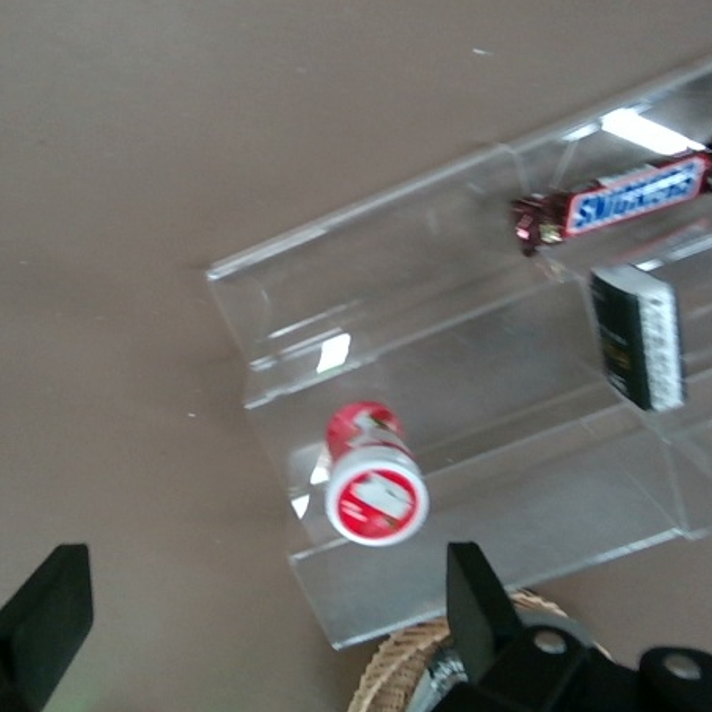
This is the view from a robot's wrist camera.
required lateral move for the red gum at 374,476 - right
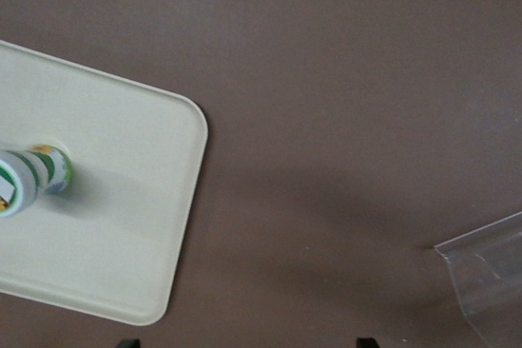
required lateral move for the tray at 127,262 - left
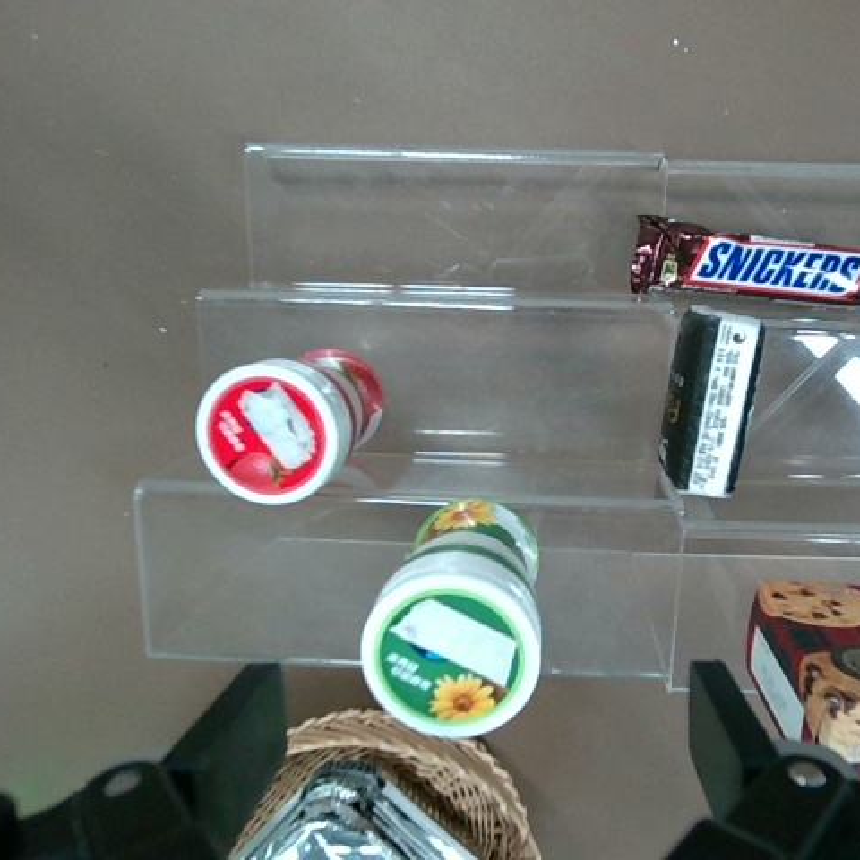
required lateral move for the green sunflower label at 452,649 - left
